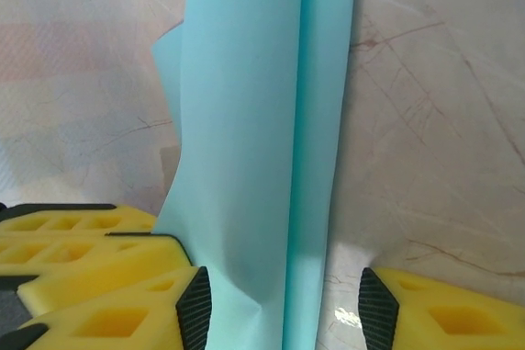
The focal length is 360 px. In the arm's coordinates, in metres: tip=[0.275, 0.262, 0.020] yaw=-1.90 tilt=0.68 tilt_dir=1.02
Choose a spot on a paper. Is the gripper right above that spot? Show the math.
Paper: pixel (237, 112)
Spot straight below the gripper: (286, 284)
Offset right in the picture: about -0.010 m
Offset up in the picture: about 0.044 m
Picture right, in the arm's axes = (cos(yaw), sin(yaw)) = (cos(-1.90), sin(-1.90)) = (-0.323, -0.946)
Picture up, in the arm's axes = (-sin(yaw), cos(yaw)) = (0.946, -0.323)
Move = offset right * picture right + offset up * picture up = -0.010 * (-0.323, -0.946) + 0.044 * (0.946, -0.323) = (0.045, -0.005) m
Goal = tip + move = (0.275, 0.262) + (0.045, -0.005) = (0.320, 0.257) m
Distance to move = sqrt(0.045^2 + (-0.005)^2) = 0.045 m
Lined up (within 0.02 m)? 0.045 >= 0.02, so no
